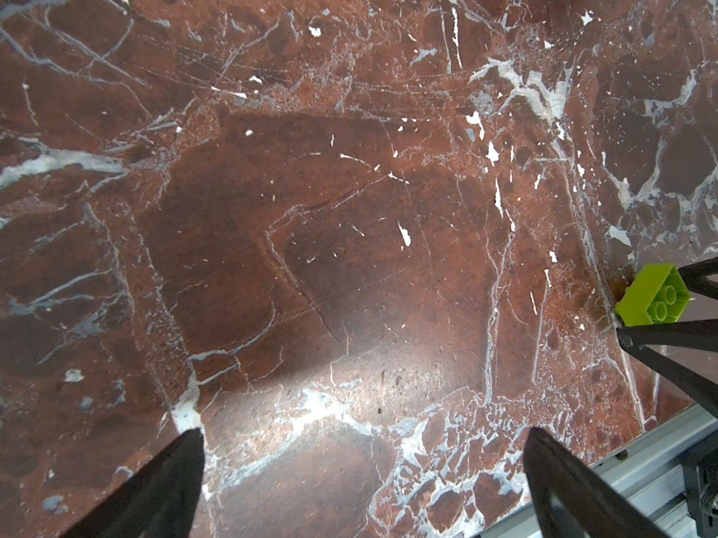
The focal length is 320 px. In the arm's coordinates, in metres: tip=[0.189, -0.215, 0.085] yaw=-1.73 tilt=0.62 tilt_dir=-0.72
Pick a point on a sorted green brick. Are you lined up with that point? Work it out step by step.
Sorted green brick: pixel (657, 297)
Going straight down, the gripper lands at: (305, 377)
Error right in the picture ≈ 0.259 m
Error up in the picture ≈ 0.034 m
Picture right, in the arm's axes = (cos(yaw), sin(yaw)) = (cos(-1.73), sin(-1.73)) = (-0.159, -0.987)
Picture up, in the arm's axes = (-sin(yaw), cos(yaw)) = (0.987, -0.159)
Move = error right × picture right + error up × picture up = 0.259 × (-0.159, -0.987) + 0.034 × (0.987, -0.159) = (-0.008, -0.261) m
Target = tip + move = (0.189, -0.215) + (-0.008, -0.261) = (0.181, -0.476) m
Length of the move = √((-0.008)² + (-0.261)²) = 0.261 m
Lined up (within 0.02 m)? 0.261 ≥ 0.02, so no
